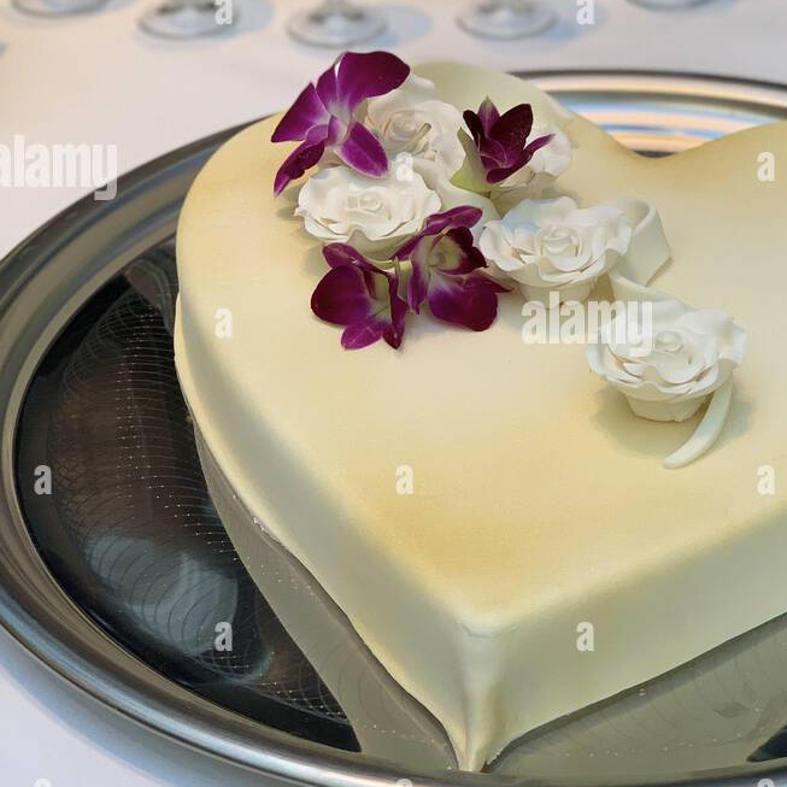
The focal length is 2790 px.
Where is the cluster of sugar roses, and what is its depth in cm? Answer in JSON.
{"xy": [475, 230], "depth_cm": 101.1}
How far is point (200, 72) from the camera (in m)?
1.355
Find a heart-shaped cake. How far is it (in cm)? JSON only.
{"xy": [565, 438], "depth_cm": 93.6}
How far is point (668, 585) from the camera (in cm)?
90.2
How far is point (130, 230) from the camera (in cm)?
111.9
